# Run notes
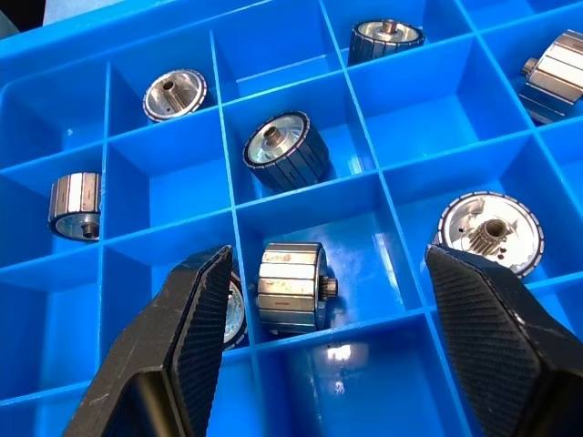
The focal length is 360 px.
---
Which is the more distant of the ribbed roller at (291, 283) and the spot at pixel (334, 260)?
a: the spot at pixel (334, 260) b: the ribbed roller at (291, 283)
a: the spot at pixel (334, 260)
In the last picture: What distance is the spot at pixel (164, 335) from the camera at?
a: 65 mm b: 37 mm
a: 65 mm
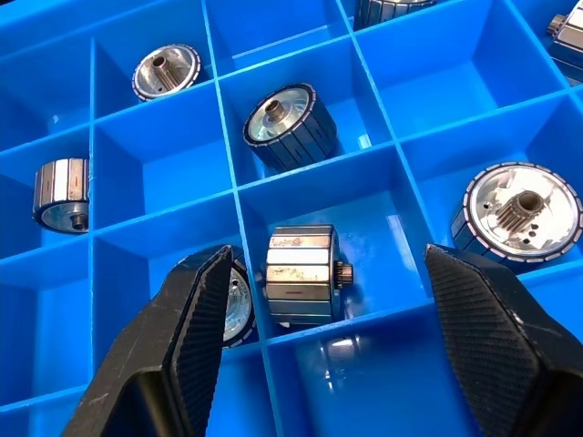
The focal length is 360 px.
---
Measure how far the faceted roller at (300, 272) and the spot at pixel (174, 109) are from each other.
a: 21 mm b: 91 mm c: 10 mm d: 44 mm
b: 91 mm
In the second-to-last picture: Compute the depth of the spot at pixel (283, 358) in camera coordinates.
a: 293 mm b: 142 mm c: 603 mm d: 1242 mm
b: 142 mm
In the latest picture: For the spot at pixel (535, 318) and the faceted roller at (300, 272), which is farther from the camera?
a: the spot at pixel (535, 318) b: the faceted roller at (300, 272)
b: the faceted roller at (300, 272)
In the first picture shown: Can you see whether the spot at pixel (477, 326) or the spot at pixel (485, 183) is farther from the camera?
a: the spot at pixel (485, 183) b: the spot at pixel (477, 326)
a: the spot at pixel (485, 183)
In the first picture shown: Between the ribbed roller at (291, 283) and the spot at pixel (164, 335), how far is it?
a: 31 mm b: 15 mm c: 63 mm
c: 63 mm
